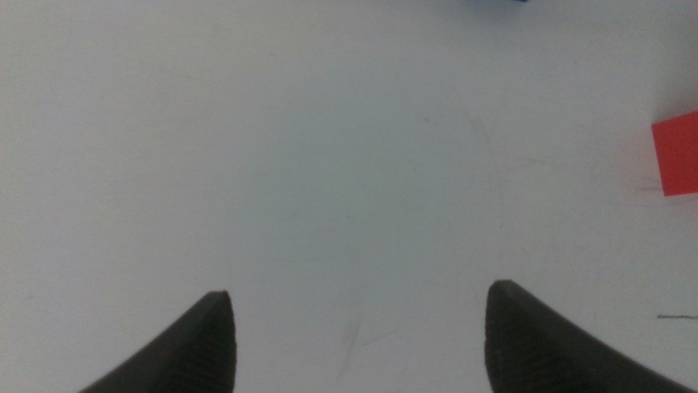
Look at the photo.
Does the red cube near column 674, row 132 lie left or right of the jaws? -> Right.
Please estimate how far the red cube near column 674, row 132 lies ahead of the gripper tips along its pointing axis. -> Approximately 21.9 centimeters.
